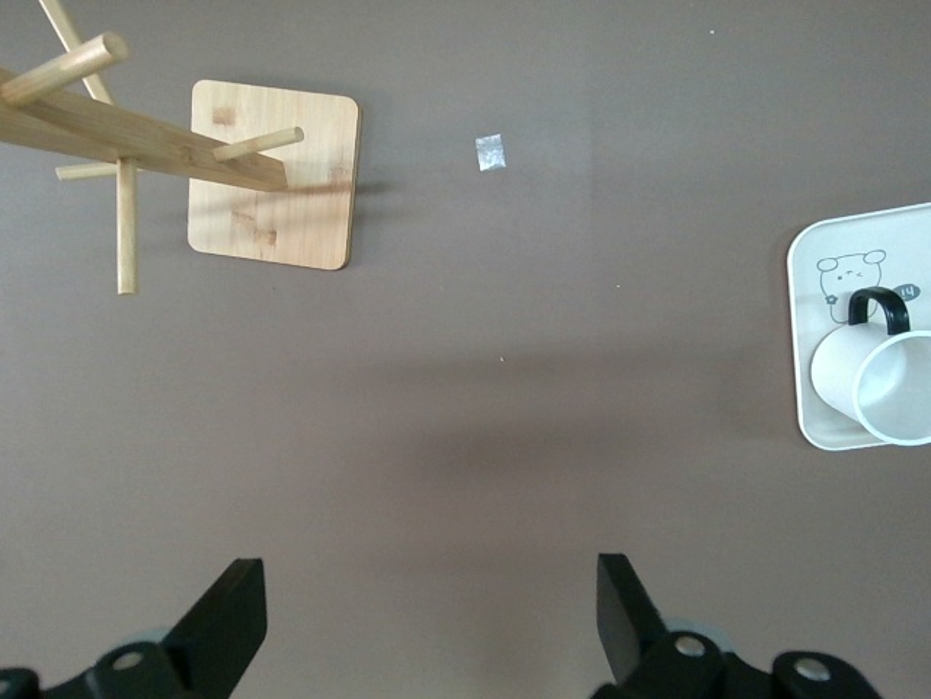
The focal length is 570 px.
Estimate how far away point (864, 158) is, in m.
0.493
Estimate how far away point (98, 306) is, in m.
0.585
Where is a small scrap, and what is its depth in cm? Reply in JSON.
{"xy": [490, 150], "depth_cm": 52.0}
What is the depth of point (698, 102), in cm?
49.7
